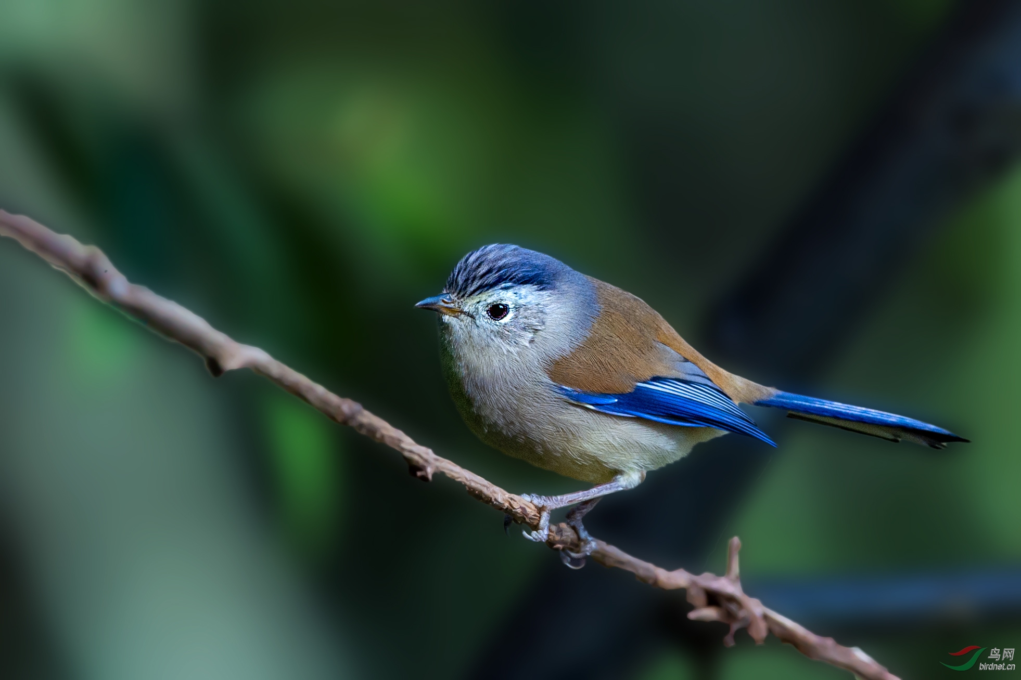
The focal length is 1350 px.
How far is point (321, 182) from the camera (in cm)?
43.7
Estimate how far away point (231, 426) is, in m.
0.424
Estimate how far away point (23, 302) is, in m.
0.391
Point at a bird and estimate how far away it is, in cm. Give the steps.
Pixel: (599, 382)
Opposite edges: (416, 305), (967, 440)
Apparent size = √((967 − 416)² + (440 − 305)²) = 567 px
Real size ≈ 13.5 cm
Depth = focal length × real size ÷ apparent size = 1350 × 13.5 ÷ 567 = 32.1 cm
